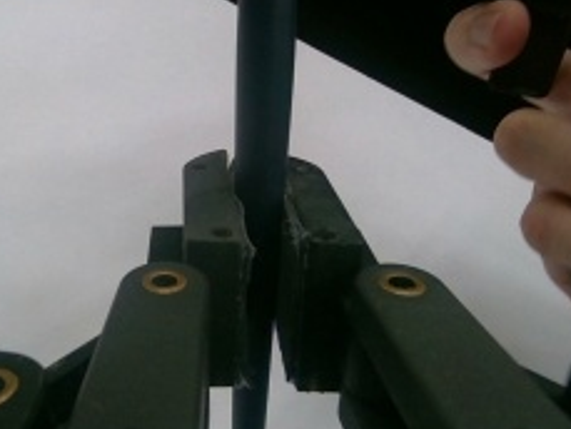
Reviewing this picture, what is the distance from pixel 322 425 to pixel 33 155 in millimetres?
178

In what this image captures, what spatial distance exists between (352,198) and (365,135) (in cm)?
8.8

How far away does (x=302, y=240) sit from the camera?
0.081m

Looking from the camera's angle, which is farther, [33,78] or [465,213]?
[465,213]

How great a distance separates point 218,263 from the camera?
7.9 cm

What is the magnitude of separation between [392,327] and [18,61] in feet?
1.051

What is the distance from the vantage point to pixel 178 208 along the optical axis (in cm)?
26.2

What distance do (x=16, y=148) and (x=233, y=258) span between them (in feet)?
0.704

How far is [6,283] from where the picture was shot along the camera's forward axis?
0.189 meters

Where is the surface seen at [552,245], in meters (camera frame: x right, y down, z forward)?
(0.079, 0.009, 0.179)

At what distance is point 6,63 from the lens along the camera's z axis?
30.4 centimetres

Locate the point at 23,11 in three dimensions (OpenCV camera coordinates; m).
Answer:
(-0.190, -0.149, 0.364)

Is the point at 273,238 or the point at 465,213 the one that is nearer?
the point at 273,238

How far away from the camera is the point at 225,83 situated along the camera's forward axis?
393 mm

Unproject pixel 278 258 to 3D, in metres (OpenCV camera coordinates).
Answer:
(-0.002, 0.007, 0.092)

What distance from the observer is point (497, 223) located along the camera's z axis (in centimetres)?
37.3

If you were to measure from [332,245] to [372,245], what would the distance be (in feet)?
0.747

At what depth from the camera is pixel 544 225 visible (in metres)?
0.179

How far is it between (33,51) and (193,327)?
0.326 metres

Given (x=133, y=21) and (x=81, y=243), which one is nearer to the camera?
(x=81, y=243)

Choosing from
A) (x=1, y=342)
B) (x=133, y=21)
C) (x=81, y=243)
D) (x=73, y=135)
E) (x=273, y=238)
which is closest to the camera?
(x=273, y=238)

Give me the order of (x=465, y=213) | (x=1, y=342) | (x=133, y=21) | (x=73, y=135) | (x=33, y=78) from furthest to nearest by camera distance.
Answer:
(x=133, y=21)
(x=465, y=213)
(x=33, y=78)
(x=73, y=135)
(x=1, y=342)

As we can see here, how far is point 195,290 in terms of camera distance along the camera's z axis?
0.234 ft
